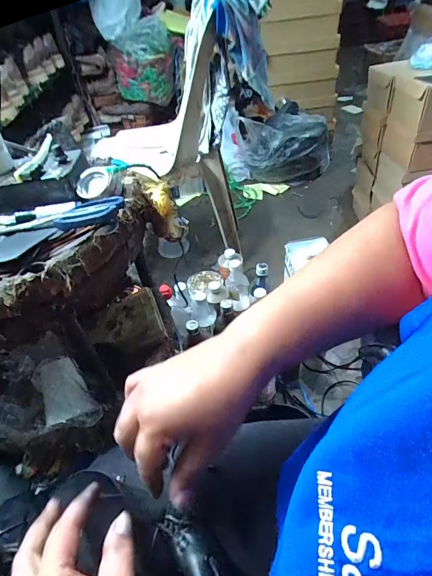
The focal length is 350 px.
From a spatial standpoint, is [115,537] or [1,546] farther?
[1,546]

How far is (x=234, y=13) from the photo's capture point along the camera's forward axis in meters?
0.697

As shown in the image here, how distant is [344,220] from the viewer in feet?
4.398

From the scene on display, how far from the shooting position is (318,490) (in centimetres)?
16.8

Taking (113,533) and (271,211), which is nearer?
(113,533)

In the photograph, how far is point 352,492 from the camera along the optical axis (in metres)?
0.162

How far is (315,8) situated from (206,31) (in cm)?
93.0

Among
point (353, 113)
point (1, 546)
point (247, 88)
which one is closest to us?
point (1, 546)

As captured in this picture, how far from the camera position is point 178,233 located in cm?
56.0

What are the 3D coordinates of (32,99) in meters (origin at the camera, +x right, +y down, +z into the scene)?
(-0.622, -0.642, 1.184)

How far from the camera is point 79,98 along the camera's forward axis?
1481 mm

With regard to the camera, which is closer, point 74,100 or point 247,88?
point 247,88

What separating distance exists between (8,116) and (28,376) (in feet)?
2.845

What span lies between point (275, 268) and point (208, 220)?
0.424 m

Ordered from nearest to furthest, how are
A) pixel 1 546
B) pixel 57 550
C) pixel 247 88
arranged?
pixel 57 550
pixel 1 546
pixel 247 88

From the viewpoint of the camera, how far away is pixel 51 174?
0.469 meters

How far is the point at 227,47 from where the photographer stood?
29.75 inches

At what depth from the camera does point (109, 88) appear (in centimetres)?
159.6

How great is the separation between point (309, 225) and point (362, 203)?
0.679 feet

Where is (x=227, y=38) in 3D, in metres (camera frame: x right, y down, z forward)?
(0.024, -0.528, 0.738)

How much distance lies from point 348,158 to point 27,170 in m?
1.363

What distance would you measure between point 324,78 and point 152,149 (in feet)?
3.350

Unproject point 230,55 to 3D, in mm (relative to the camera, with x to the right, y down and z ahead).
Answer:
(31, -515, 772)
